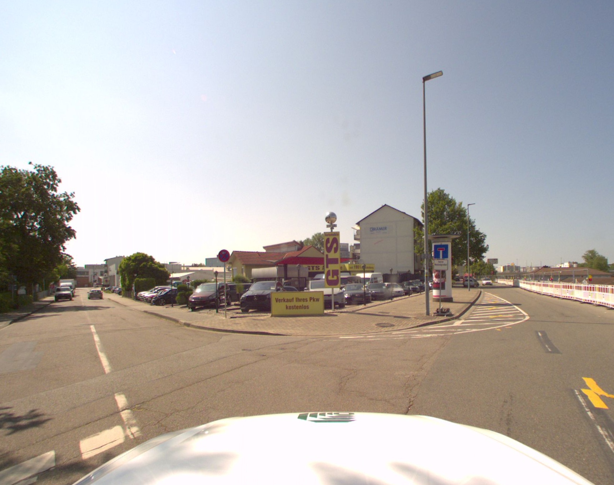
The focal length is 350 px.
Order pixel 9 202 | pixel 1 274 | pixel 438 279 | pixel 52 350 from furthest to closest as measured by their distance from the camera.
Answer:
pixel 9 202
pixel 1 274
pixel 438 279
pixel 52 350

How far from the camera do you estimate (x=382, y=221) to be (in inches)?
2544

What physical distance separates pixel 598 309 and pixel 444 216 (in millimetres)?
52155

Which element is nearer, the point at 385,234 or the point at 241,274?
the point at 241,274

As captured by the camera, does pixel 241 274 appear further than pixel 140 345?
Yes

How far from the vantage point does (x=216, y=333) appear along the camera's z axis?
12.1 metres

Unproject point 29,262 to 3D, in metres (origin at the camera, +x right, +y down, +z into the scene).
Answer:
(-26.46, 2.02, 34.34)

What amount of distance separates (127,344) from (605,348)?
38.2ft

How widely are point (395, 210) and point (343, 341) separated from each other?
57.2m

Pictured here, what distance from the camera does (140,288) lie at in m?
45.9

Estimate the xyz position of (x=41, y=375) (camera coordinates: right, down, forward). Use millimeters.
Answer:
(-4884, 2428, 6401)

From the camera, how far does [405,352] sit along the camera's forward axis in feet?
24.0

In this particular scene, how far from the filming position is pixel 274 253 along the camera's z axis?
198 ft

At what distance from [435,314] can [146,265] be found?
4329cm

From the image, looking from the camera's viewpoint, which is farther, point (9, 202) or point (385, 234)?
point (385, 234)

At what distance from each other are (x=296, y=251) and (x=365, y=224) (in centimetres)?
1529

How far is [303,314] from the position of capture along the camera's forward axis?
605 inches

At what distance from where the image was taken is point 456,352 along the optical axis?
7075mm

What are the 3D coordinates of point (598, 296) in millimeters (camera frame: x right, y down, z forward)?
(15339, 2792, 17323)

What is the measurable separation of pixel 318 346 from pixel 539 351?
486 cm

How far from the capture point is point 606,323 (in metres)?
10.6

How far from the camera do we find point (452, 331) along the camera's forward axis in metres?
10.2

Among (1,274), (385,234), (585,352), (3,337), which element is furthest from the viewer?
(385,234)
